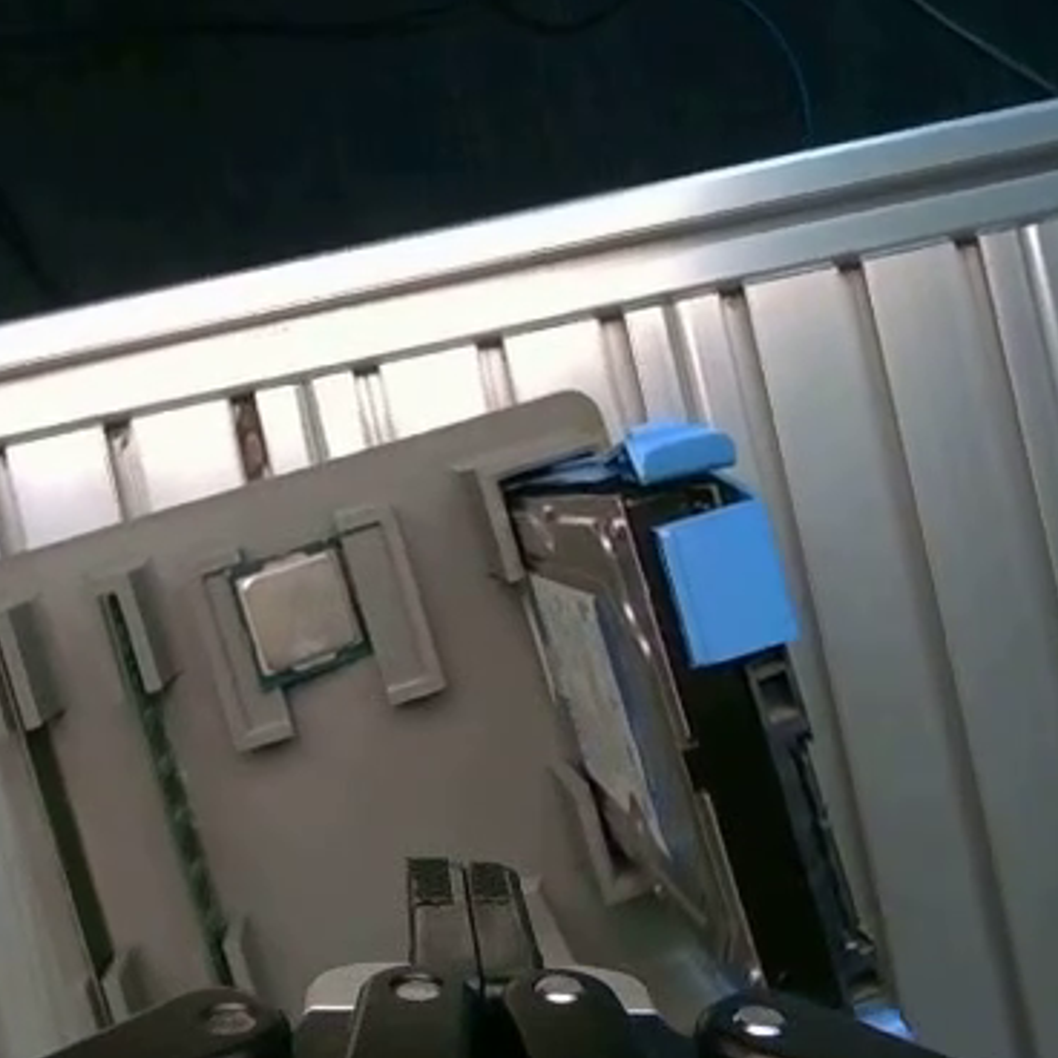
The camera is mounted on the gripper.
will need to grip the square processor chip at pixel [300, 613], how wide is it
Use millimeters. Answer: Probably around 32 millimeters.
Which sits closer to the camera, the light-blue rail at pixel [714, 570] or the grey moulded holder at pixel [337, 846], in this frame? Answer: That would be the light-blue rail.
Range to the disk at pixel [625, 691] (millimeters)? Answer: Depth: 239 millimeters.
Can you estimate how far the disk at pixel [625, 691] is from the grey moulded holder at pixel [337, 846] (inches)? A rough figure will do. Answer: roughly 6 inches
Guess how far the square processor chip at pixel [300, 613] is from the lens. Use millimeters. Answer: That's 340 millimeters.
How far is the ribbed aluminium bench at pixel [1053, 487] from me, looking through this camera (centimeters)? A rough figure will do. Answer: About 37 centimeters.
